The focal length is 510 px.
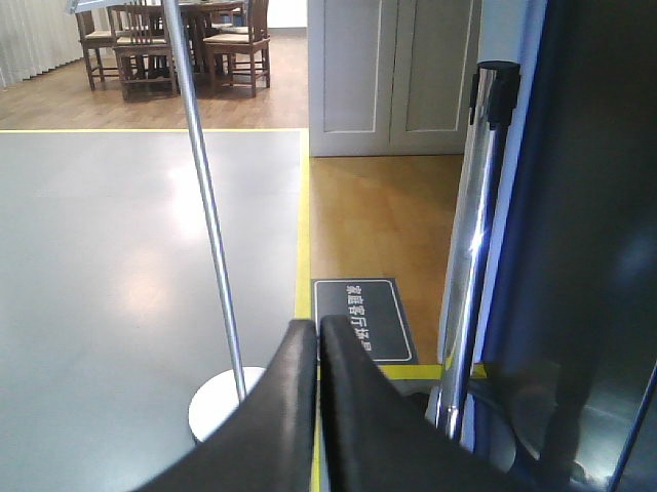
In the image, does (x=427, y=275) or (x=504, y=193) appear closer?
(x=504, y=193)

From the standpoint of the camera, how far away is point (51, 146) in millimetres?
3387

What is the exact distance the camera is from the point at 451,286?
103.3 cm

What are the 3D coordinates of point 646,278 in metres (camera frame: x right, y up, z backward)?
(0.461, -0.077, -0.710)

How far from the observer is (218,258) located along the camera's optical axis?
1.061 m

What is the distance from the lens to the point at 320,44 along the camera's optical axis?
273.9 centimetres

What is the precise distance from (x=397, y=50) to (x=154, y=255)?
5.592 ft

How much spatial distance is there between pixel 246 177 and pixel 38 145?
162.4cm

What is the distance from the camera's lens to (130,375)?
4.654 feet

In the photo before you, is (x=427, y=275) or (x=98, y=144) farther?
(x=98, y=144)

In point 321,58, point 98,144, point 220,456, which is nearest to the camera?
point 220,456

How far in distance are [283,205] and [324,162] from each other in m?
0.616

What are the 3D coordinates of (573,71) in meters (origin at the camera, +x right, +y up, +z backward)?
(0.453, 0.267, -0.893)

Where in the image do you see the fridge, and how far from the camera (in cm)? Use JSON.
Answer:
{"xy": [607, 206], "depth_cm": 80.0}

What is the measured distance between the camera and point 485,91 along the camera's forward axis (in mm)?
834

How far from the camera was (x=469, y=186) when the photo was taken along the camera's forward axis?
91.4cm

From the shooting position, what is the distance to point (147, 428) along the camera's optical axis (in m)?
1.245

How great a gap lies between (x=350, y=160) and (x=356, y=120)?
0.234 m
